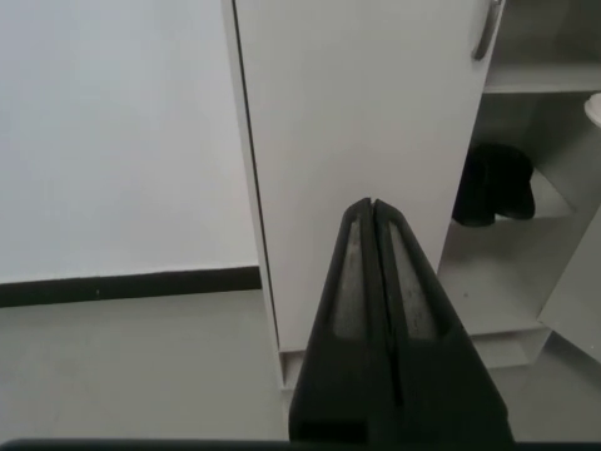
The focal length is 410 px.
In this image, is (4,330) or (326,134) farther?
(4,330)

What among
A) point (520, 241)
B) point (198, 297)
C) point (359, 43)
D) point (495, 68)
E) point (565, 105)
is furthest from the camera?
point (198, 297)

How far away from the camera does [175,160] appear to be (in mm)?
750

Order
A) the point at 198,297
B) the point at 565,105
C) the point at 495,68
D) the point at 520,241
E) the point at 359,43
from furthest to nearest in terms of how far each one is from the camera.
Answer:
the point at 198,297, the point at 520,241, the point at 565,105, the point at 495,68, the point at 359,43

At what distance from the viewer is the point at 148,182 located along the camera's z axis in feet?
2.545

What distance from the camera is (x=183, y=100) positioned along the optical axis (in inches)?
26.88

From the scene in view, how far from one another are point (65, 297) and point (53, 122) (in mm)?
416

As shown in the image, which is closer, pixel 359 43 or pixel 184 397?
pixel 359 43

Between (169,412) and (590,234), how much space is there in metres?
0.766

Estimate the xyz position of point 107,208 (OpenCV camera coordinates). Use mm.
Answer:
(-363, -31, 808)

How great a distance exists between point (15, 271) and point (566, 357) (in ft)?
3.810

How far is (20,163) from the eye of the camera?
2.446 ft

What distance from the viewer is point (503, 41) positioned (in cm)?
60.8

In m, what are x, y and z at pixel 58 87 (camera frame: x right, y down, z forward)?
(-0.370, -0.213, 0.666)

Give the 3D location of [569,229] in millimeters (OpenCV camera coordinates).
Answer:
(437, 7, 626)

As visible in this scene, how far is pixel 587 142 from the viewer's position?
1.882ft

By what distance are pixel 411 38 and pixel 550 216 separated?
16.32 inches

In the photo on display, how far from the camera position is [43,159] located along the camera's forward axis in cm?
74.2

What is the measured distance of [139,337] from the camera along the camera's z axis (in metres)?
0.880

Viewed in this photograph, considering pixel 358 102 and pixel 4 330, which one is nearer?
pixel 358 102

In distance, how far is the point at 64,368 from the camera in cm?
84.2

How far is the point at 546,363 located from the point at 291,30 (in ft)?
2.677

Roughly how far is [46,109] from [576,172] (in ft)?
2.762
